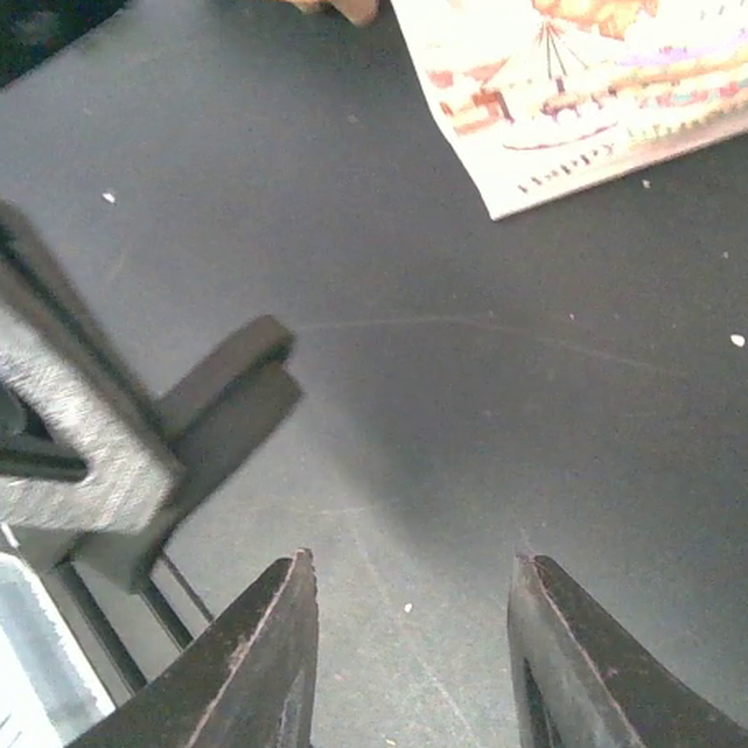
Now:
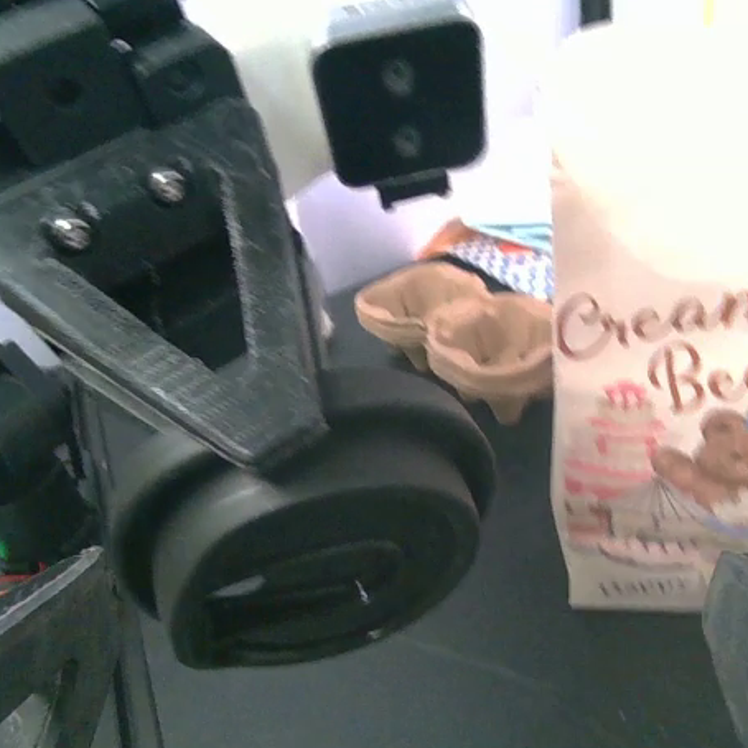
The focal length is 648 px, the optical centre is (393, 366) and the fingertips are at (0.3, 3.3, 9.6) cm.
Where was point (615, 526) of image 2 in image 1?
[511, 109]
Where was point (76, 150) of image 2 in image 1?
out of view
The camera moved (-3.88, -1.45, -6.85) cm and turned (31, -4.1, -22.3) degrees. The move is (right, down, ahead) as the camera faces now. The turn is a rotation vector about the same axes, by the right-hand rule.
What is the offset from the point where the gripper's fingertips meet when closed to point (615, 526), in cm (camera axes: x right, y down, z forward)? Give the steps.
Same point in image 1: (511, 109)
Lens distortion: small
With the camera's turn undone = (511, 109) rotated by (-31, 4.1, 22.3) degrees = (573, 535)
Disparity in x = 573 - 615 = -42 px
Pixels from centre = 573 - 393 = 180 px
Depth = (focal length × move right - pixels from centre × move ahead) / disparity = (648 × (-3.88) - 180 × (-6.85)) / (-42) = (-2514.24 - (-1233)) / (-42) = -1281.24 / (-42) = 30.5 cm
Right of the camera = (x - centre x) × depth / focal length = (615 - 393) × 30.5 / 648 = 10.4 cm
Down from the camera = (y - centre y) × depth / focal length = (526 - 366) × 30.5 / 648 = 7.5 cm
Offset = (right, down, depth) - fingertips = (10.4, 7.5, 30.5) - (0.3, 3.3, 9.6) = (10.1, 4.2, 20.9) cm
Between the fingers? no
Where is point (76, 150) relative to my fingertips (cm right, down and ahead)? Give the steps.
Same point in image 1: out of view, so can't triangulate
Depth by eye ≈ 13.6 cm
Right of the camera = (x - centre x) × depth / focal length = (76 - 393) × 13.6 / 648 = -6.7 cm
Down from the camera = (y - centre y) × depth / focal length = (150 - 366) × 13.6 / 648 = -4.5 cm
Offset = (right, down, depth) - fingertips = (-6.7, -4.5, 13.6) - (0.3, 3.3, 9.6) = (-7.0, -7.8, 4.0) cm
Between the fingers? no
